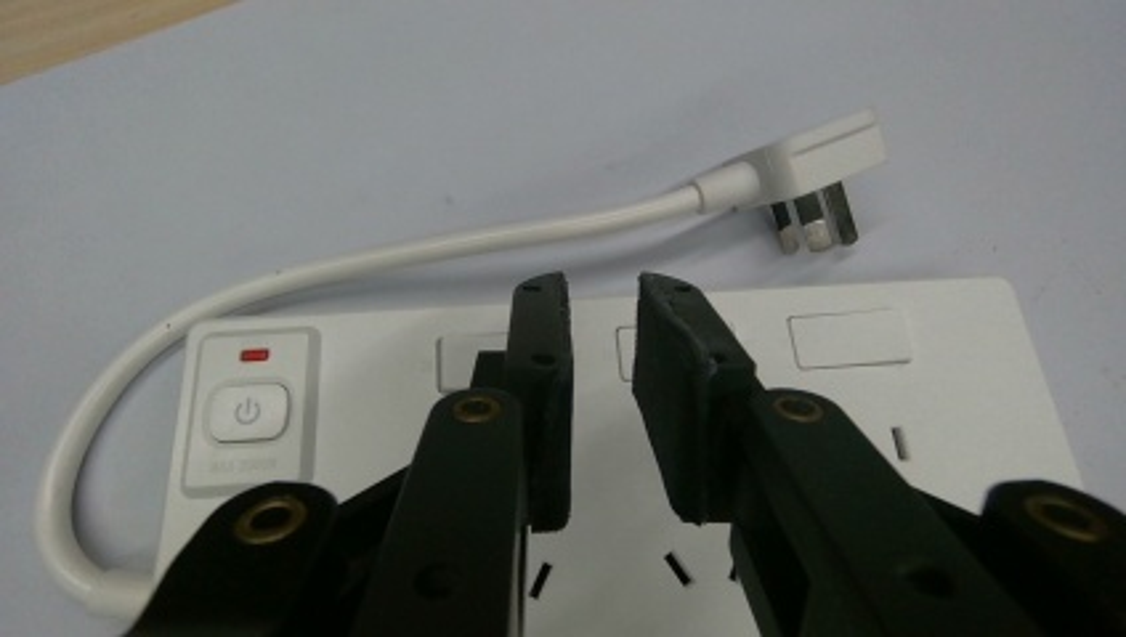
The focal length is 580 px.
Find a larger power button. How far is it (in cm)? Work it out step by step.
Location: (248, 415)
Endpoints: (208, 412), (288, 412)
Span in the image = 288 − 208 = 80 px
Actual span ≈ 1.8 cm
Depth = focal length × actual span ÷ span in the image = 580 × 1.8 ÷ 80 = 13.1 cm
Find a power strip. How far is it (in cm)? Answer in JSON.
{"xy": [312, 394], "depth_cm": 13.6}
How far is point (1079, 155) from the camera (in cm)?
19.1
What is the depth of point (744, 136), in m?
0.193
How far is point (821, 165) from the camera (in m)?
0.152
